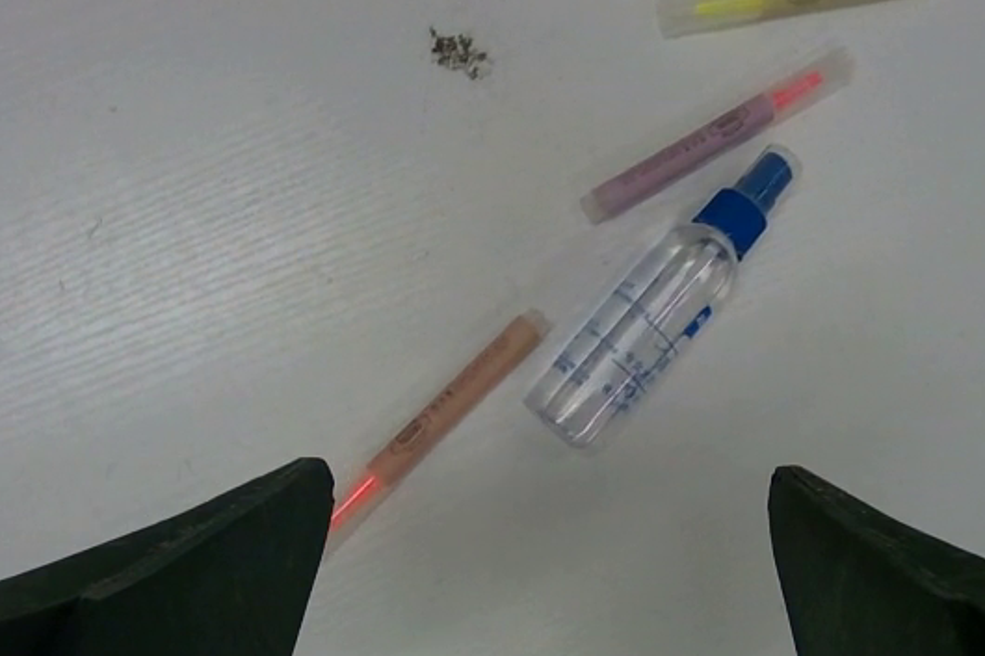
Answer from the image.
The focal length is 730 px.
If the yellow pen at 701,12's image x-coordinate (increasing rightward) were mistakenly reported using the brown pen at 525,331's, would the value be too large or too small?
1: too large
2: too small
2
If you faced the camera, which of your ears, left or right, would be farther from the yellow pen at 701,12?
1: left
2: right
2
